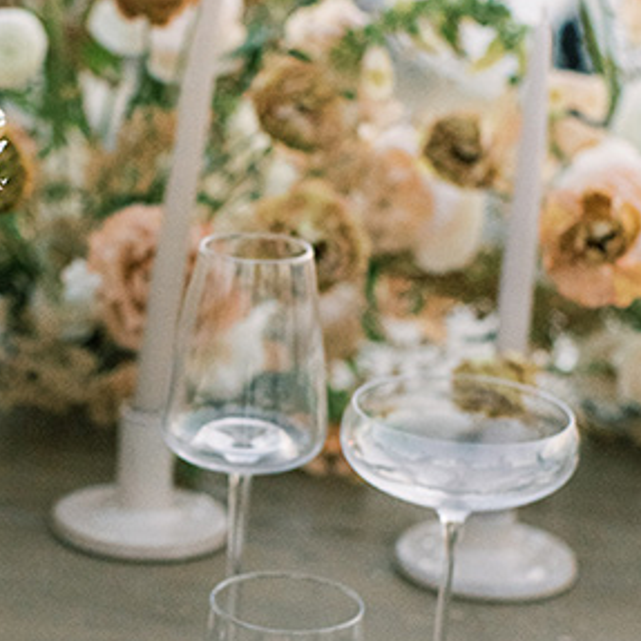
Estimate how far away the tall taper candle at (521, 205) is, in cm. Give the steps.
Edges: (543, 15), (509, 354)
True size: about 25.0 cm
Apparent size = sqrt((543 - 509)^2 + (354 - 15)^2) = 341 px
Focal length: about 1670 px
Depth = focal length * true size / apparent size = 1670 * 25.0 / 341 = 122.4 cm
